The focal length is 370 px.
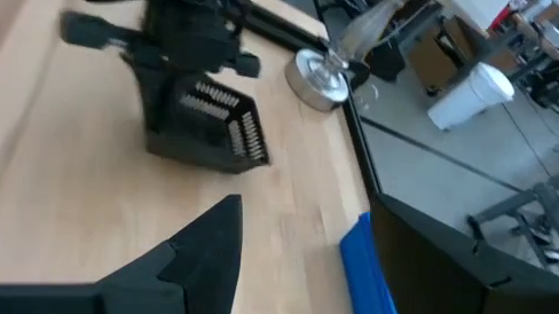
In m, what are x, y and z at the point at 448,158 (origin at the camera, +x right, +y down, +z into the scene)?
(1.345, 0.012, 2.987)

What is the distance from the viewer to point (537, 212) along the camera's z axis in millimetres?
2613

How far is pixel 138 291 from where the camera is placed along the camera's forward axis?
0.042 meters

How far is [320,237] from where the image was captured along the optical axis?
0.502 metres

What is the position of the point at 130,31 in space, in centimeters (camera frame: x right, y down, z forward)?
(-12.8, -10.8, 31.1)

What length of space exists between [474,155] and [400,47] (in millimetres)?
1166

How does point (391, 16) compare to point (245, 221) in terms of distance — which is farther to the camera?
point (391, 16)

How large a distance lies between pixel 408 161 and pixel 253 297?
2.383 meters

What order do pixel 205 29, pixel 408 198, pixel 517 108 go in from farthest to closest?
pixel 517 108, pixel 408 198, pixel 205 29

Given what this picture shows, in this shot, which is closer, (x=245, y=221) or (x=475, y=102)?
(x=245, y=221)

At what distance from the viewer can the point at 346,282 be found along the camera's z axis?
1.595 feet

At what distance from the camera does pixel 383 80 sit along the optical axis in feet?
10.134

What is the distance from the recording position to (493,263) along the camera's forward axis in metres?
0.067

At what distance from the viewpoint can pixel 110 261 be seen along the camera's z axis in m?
0.333

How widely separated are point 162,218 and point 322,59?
451 millimetres

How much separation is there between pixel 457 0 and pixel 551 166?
174.33 inches

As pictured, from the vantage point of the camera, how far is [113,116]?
417 millimetres

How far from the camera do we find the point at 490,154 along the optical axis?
357.7cm

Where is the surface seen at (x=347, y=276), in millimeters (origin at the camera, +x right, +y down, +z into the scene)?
(88, 154, 486)

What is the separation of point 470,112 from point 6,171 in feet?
10.681

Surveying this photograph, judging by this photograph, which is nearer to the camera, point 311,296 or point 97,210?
point 97,210

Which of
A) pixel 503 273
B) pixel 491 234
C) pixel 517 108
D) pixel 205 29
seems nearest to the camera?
pixel 503 273

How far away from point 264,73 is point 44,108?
354 mm
